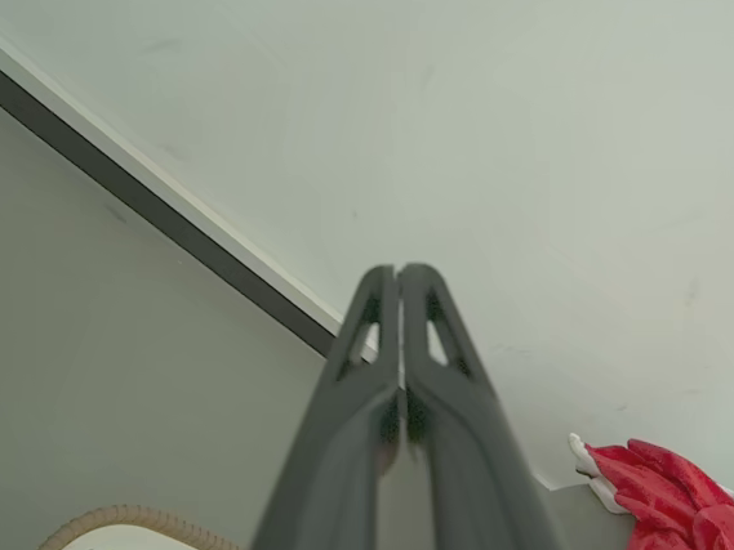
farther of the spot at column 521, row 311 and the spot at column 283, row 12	spot at column 521, row 311
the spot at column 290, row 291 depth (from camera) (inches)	32.7
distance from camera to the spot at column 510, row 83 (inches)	24.9
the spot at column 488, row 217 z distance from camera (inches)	29.1
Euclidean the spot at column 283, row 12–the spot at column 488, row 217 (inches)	12.8
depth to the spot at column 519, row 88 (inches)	25.0
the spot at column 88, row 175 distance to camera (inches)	29.6
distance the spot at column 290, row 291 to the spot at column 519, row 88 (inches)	15.2
